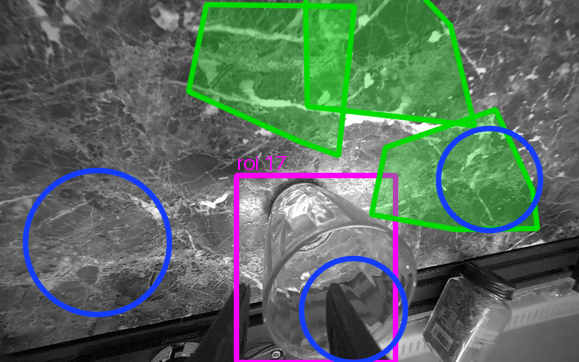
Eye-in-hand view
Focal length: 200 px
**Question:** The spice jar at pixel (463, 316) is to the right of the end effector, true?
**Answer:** Yes

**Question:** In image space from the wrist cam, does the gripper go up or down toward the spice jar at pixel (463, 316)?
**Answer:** down

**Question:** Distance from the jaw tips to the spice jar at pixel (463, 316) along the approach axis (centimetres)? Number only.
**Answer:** 6.9

